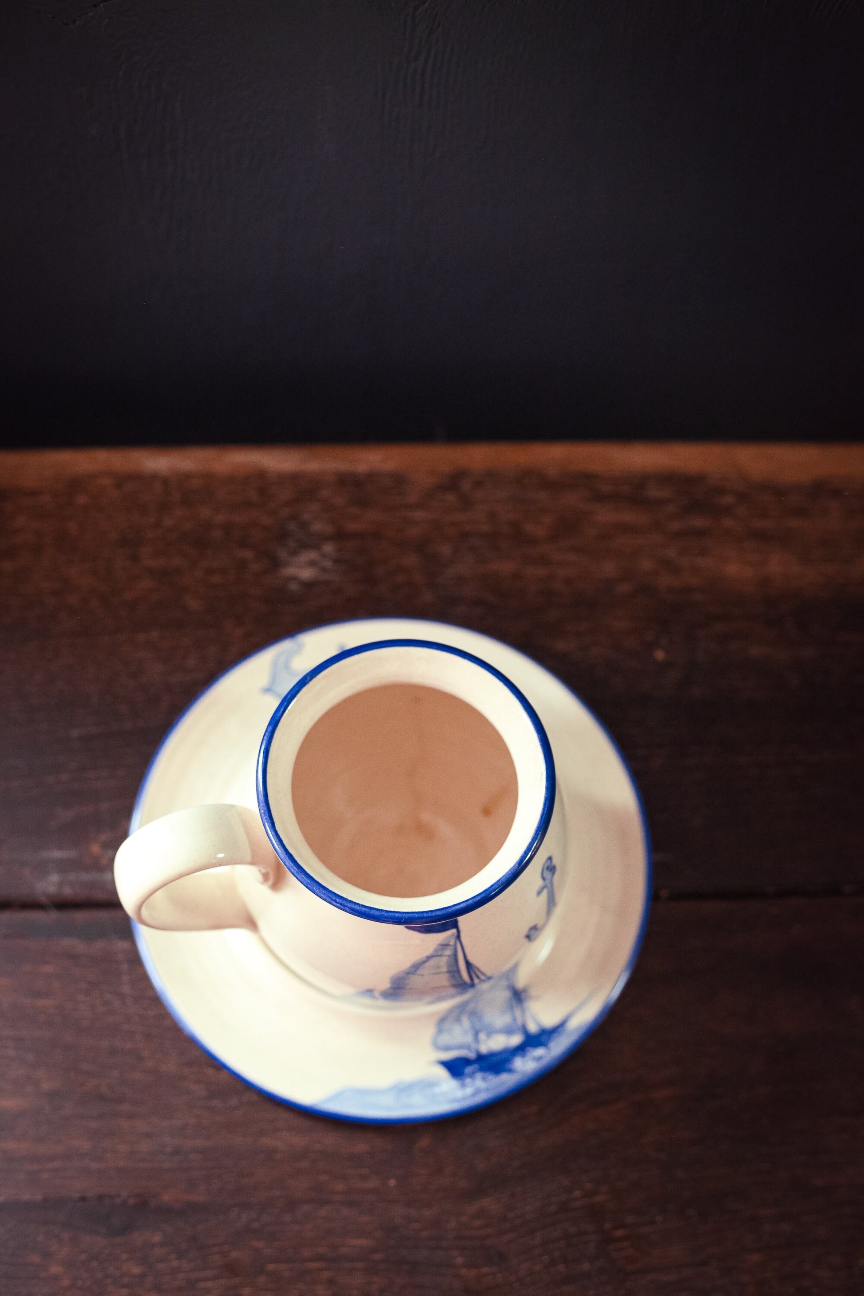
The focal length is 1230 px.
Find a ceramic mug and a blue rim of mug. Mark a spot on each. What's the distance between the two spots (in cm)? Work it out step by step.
Ceramic mug: pixel (336, 907), depth ≈ 31.1 cm
Blue rim of mug: pixel (374, 909), depth ≈ 30.5 cm
Gap in the image plane ≈ 1.0 cm
Depth gap = 31.1 - 30.5 = 0.6 cm
Total distance = sqrt(gap in the image plane^2 + depth gap^2) = sqrt(1.0^2 + 0.6^2) = 1.2 cm
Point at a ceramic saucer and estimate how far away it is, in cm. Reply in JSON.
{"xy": [353, 1031], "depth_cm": 37.0}
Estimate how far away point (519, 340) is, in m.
0.475
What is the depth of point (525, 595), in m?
0.473
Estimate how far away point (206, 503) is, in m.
0.486
